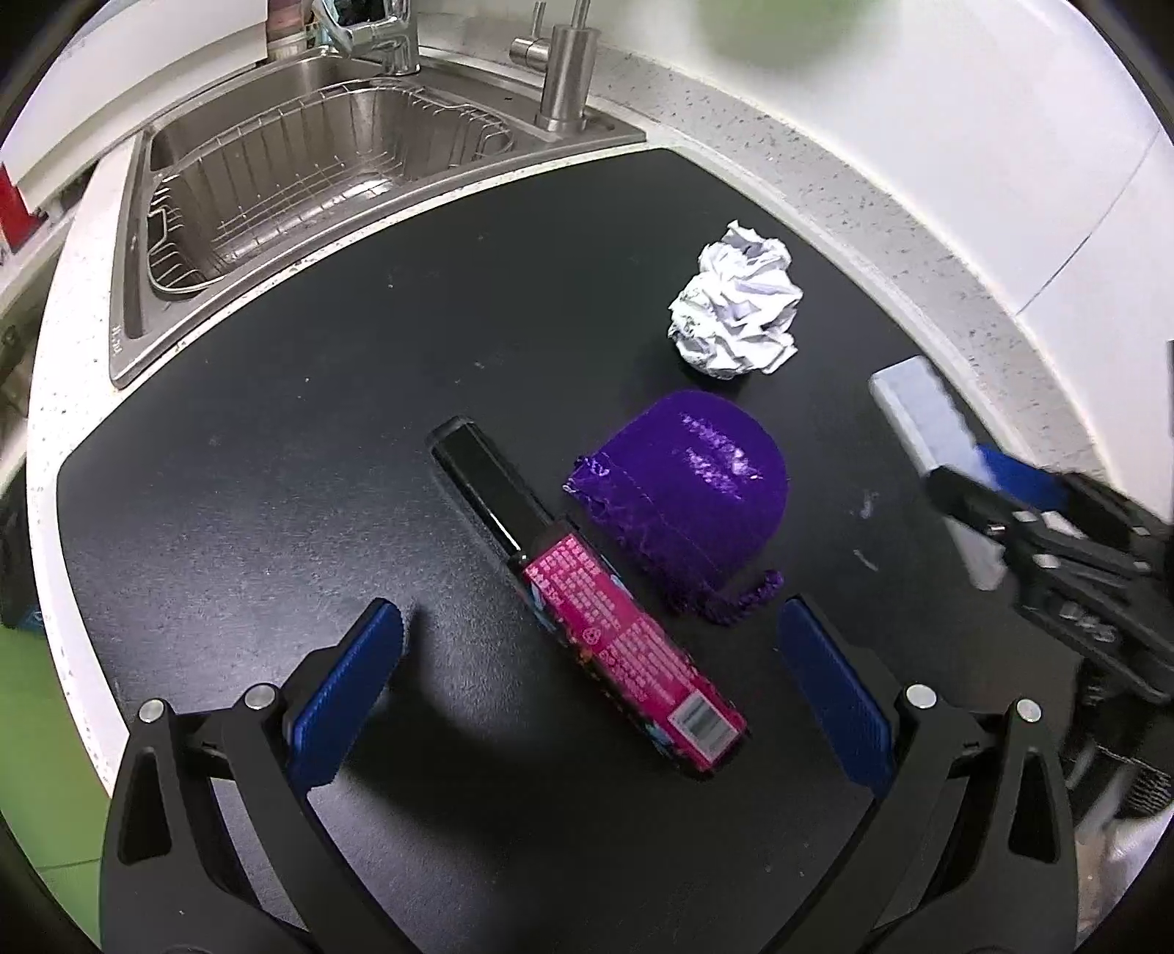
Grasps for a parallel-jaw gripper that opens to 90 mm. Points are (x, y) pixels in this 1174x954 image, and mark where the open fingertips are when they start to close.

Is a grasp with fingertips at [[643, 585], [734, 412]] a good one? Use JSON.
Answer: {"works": false, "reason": "blocked"}

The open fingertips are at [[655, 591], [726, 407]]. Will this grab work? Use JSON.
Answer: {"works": false, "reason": "blocked"}

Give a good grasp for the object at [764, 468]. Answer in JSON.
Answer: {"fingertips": [[618, 399], [779, 572]]}

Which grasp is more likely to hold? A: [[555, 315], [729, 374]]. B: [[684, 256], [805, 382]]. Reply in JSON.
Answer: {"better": "B", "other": "finger_hits_object"}

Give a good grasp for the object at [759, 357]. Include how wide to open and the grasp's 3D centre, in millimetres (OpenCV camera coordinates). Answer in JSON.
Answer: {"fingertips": [[657, 282], [803, 358]], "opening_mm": 69, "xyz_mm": [60, -63, 170]}

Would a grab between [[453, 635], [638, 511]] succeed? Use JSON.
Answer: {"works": true}

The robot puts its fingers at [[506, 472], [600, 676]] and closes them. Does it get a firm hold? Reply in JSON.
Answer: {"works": false, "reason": "too_narrow"}

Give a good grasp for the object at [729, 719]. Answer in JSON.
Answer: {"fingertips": [[503, 637], [619, 546]]}

